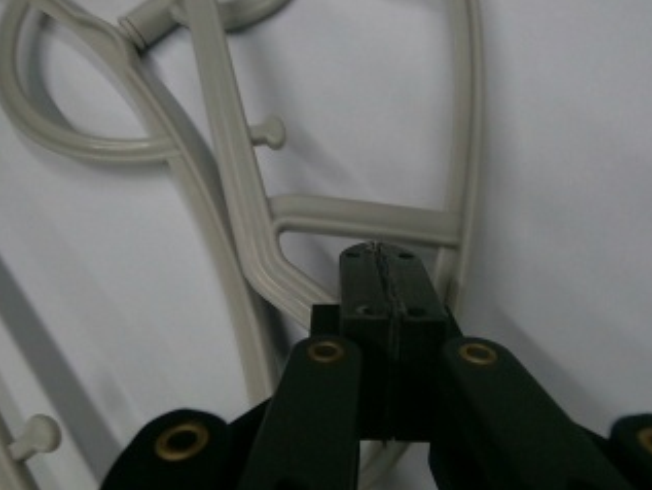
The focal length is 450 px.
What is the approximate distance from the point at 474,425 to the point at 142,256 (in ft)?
0.396

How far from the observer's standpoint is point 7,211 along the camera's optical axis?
0.540 ft

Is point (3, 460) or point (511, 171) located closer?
point (3, 460)

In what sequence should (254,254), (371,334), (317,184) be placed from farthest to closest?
1. (317,184)
2. (254,254)
3. (371,334)

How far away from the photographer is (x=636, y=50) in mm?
136

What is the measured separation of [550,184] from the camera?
128 millimetres

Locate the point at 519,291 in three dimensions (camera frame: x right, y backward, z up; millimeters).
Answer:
(52, -120, -13)

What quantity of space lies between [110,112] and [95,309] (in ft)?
0.251

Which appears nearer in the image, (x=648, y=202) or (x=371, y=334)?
(x=371, y=334)

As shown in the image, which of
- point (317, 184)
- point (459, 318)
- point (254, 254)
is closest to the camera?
point (254, 254)

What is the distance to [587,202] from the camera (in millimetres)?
124

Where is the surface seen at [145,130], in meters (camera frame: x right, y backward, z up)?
(-0.067, -0.164, 0.042)

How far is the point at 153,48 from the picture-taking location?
0.579 feet

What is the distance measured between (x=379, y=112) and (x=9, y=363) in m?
0.146

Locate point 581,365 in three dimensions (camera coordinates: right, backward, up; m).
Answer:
(0.064, -0.111, -0.030)

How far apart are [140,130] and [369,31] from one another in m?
0.090

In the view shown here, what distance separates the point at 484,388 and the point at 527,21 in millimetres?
134

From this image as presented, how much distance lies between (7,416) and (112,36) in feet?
0.454

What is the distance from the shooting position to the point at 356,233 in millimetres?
105

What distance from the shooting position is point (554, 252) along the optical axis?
0.122 metres

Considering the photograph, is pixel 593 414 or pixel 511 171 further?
pixel 511 171

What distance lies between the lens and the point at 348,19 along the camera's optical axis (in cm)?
16.2

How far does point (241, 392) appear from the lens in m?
0.123
